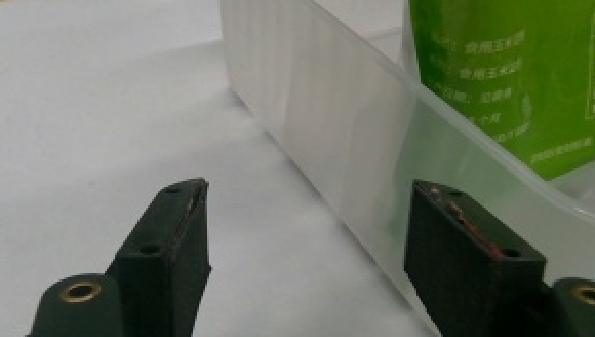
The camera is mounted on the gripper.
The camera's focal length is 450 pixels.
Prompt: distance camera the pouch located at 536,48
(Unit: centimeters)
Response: Somewhere near 13.4 centimeters.

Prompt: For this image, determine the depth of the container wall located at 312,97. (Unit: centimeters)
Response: Somewhere near 19.7 centimeters.

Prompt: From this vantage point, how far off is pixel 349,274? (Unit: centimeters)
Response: Roughly 19.5 centimeters from the viewpoint.

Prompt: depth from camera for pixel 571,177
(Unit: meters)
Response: Approximately 0.171 meters.

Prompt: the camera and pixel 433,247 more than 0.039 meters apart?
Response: yes

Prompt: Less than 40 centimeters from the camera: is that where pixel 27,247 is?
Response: yes

